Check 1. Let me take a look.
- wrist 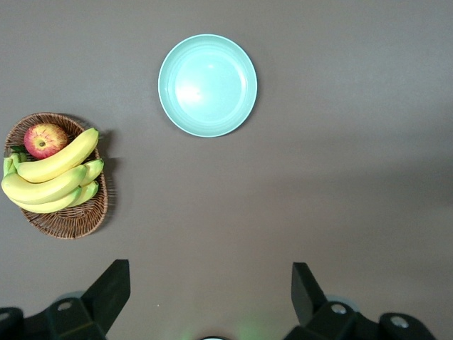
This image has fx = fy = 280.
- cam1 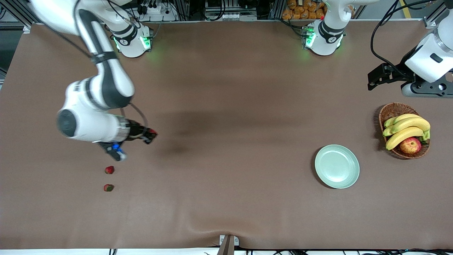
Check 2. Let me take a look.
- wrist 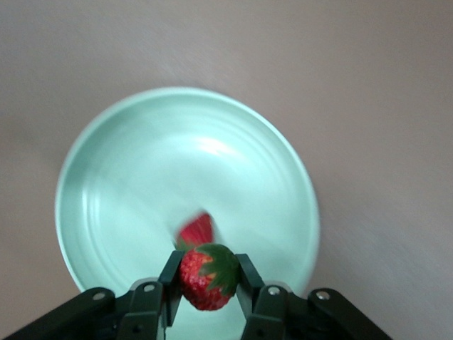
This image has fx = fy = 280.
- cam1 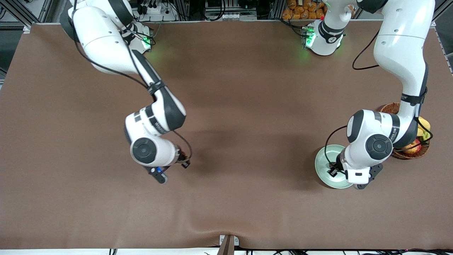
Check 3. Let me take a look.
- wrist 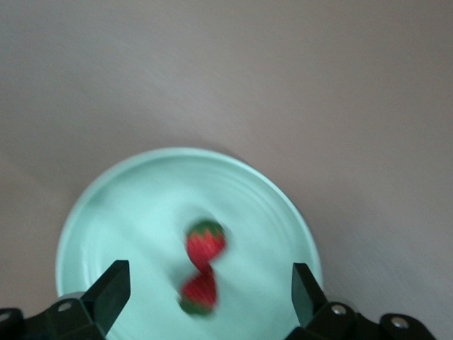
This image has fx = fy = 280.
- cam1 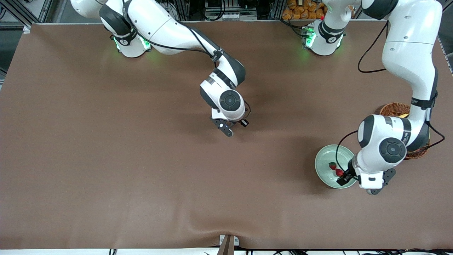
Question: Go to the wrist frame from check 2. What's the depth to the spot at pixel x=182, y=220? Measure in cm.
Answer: 22.8

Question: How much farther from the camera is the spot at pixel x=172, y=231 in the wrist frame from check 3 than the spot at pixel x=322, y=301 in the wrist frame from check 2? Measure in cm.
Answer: 12.0

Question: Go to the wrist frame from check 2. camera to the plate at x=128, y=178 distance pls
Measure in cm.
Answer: 22.9

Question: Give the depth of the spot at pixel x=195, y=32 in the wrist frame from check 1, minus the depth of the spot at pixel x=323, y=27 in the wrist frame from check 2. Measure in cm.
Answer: 34.9

